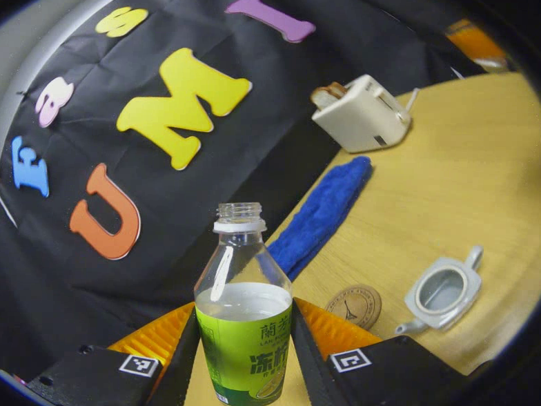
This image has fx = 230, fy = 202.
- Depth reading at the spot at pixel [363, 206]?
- 39.6cm.
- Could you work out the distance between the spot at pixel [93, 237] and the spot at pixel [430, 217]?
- 85.6cm.
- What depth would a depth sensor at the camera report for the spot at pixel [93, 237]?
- 54.4cm.
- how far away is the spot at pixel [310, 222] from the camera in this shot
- 46.5cm.
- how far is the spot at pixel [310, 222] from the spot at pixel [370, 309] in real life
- 27.1cm.
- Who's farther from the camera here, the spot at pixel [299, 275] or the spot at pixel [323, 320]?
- The spot at pixel [299, 275].
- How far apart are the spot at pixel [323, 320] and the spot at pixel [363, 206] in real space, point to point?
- 33.9cm.
